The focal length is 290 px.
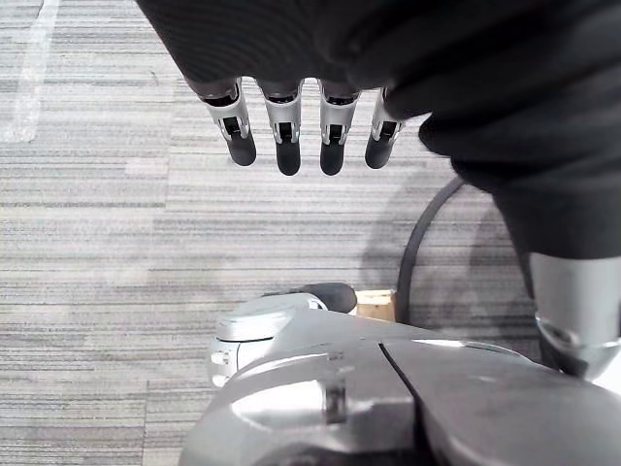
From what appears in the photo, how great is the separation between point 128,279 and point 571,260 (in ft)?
2.10

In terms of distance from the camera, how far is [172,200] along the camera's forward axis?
57.8 centimetres

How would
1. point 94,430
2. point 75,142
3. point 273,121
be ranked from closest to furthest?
1. point 273,121
2. point 94,430
3. point 75,142

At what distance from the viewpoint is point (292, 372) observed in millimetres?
103

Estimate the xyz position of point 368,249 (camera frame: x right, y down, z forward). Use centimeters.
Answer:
(10.0, 1.4, 59.2)

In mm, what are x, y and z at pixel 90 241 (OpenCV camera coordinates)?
(-431, -1, 557)

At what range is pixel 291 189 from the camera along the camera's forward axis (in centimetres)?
59.7

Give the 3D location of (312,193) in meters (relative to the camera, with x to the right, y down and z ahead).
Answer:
(-0.012, -0.099, 0.599)

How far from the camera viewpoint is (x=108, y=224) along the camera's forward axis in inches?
22.15

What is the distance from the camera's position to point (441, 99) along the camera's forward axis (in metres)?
0.06

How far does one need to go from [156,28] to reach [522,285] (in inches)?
27.89

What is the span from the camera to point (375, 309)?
576mm

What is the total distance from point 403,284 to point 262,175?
36.0 centimetres

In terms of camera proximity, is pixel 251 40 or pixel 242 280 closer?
pixel 251 40

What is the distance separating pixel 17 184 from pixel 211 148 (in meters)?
0.37

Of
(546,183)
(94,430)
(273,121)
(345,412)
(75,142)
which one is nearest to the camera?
(546,183)

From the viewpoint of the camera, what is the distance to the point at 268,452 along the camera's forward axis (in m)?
0.08

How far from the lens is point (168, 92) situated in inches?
23.96

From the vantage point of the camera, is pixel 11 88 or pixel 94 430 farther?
pixel 11 88

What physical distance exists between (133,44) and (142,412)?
0.72m

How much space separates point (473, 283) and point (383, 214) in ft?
0.75

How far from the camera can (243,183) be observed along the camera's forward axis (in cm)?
59.2
